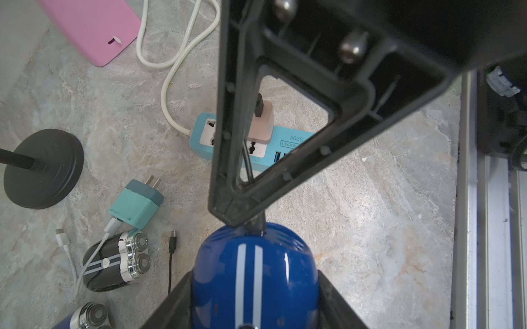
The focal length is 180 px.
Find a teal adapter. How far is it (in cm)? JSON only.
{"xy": [134, 205], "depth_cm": 21.3}
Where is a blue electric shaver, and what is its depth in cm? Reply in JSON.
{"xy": [254, 273], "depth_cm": 6.7}
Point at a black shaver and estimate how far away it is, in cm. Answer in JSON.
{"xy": [114, 262], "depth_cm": 19.9}
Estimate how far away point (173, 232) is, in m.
0.225
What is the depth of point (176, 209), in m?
0.234
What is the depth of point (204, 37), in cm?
29.9
